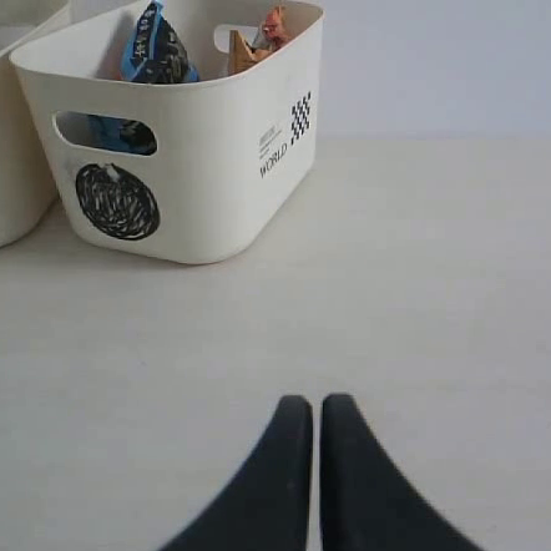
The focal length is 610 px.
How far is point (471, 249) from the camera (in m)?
0.49
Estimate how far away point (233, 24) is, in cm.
58.8
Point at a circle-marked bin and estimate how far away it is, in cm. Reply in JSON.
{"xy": [192, 202], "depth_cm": 42.9}
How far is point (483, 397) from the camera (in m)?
0.36
